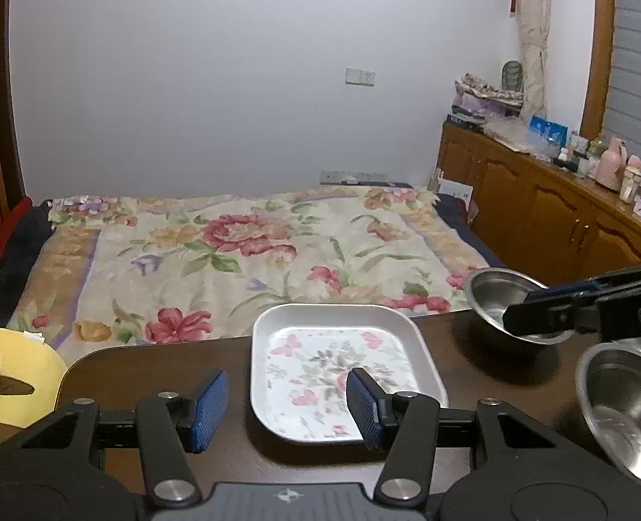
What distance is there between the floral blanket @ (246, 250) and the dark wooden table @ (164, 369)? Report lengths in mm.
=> 730mm
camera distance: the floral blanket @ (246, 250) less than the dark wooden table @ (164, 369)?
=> no
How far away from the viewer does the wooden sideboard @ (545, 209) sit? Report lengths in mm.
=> 1503mm
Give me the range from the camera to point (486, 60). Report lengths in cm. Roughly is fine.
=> 204cm
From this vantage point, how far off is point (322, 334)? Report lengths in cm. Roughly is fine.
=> 35cm
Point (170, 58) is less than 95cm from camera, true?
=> no
